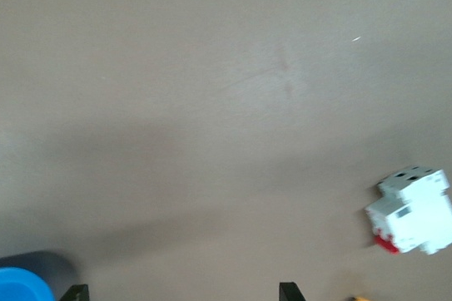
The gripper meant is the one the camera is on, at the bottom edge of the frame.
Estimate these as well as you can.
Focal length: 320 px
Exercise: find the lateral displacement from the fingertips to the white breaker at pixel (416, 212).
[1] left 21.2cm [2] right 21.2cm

[2] right 21.2cm

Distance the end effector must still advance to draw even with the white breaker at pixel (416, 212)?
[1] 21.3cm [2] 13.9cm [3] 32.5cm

[2] 13.9cm

